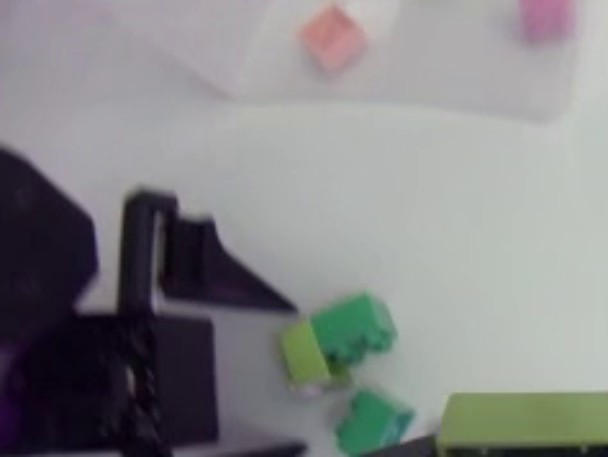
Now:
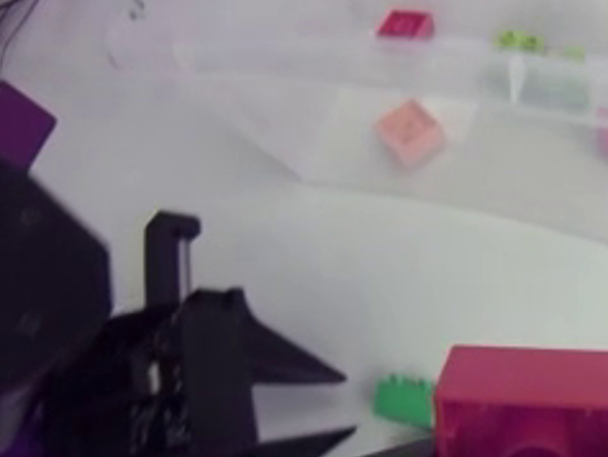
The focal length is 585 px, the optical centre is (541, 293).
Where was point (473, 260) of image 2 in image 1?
[401, 152]
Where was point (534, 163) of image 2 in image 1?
[460, 53]
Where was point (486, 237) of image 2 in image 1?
[413, 129]
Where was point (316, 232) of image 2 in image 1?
[247, 146]
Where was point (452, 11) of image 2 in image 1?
out of view
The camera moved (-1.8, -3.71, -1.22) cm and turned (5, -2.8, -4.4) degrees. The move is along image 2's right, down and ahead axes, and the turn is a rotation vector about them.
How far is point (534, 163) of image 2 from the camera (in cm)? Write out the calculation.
Match in image 1: (460, 53)
Lens distortion: too large to triangulate
Estimated depth ≈ 35.2 cm
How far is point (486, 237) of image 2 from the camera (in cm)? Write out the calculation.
Match in image 1: (413, 129)
Lens distortion: too large to triangulate
Estimated depth ≈ 34.0 cm
